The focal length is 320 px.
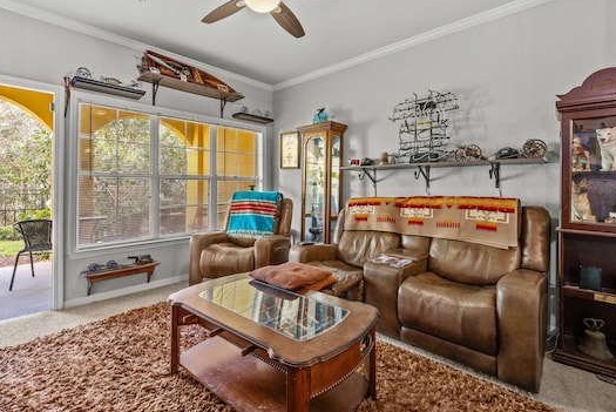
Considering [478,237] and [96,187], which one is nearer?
[478,237]

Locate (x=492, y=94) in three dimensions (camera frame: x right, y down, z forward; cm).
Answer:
(167, -101, 281)

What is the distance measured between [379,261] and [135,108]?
310 centimetres

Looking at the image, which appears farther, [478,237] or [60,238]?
[60,238]

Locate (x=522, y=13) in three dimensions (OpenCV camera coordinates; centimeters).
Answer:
(183, -164, 261)

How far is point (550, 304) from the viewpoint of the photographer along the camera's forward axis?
102 inches

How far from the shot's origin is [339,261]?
3.16 m

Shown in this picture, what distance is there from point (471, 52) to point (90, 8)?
3.50 meters

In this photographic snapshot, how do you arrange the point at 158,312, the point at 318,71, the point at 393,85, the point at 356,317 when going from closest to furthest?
1. the point at 356,317
2. the point at 158,312
3. the point at 393,85
4. the point at 318,71

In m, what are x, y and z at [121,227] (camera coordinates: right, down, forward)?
(-2.05, 0.22, 3.53)

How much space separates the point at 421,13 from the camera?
2.81m

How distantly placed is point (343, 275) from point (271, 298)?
0.78 m

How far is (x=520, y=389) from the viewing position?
1898 millimetres

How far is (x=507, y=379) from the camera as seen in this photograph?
6.27ft

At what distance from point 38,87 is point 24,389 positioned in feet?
8.28

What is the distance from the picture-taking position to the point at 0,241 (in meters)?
6.18

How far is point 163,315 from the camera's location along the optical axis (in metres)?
2.89

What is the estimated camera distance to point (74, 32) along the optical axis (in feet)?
10.1

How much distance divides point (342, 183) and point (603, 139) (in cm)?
244

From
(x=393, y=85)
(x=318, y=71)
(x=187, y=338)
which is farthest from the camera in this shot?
(x=318, y=71)

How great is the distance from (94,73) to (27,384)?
2.78 meters

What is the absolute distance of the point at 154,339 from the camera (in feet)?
7.98
